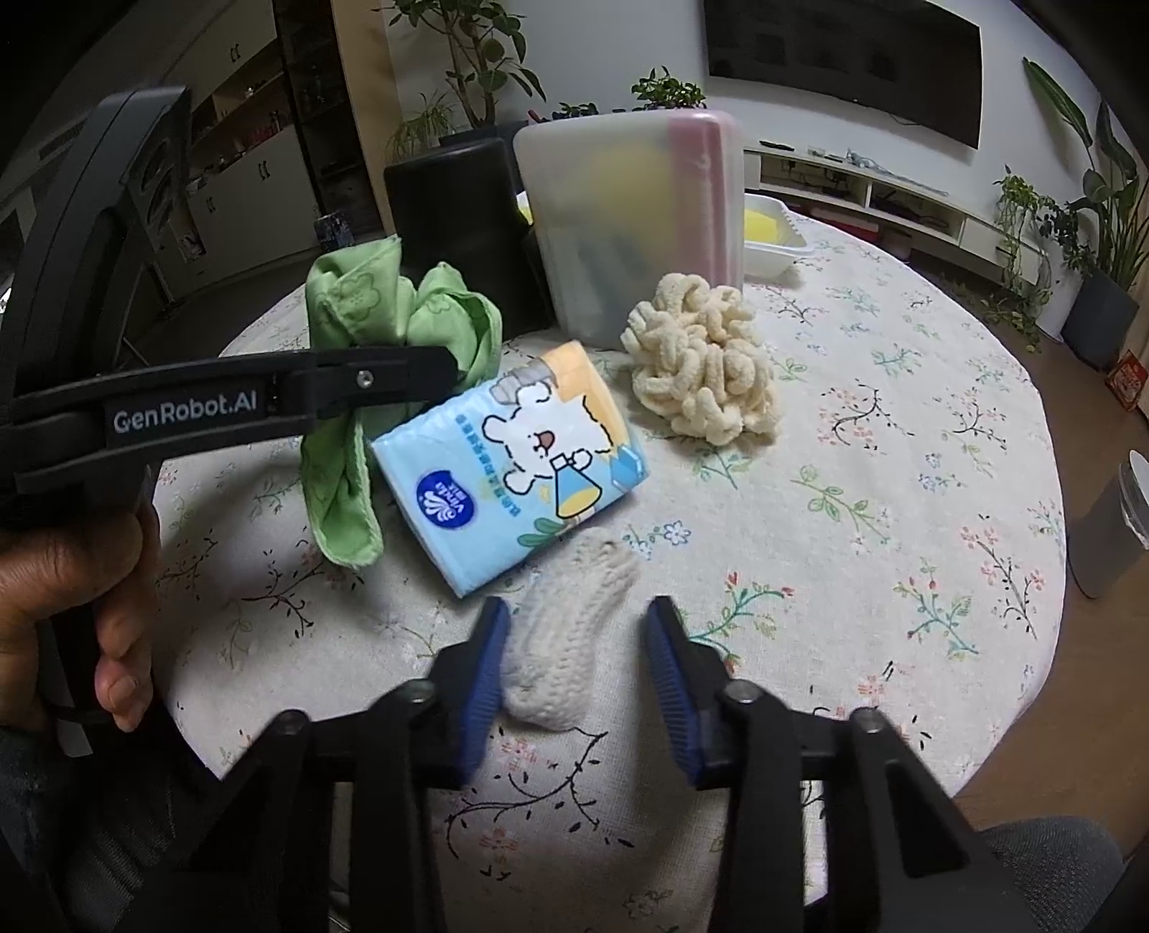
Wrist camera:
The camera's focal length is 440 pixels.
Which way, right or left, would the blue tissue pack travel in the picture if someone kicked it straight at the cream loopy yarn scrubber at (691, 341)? right
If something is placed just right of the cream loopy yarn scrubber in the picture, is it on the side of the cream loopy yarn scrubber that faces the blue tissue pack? no
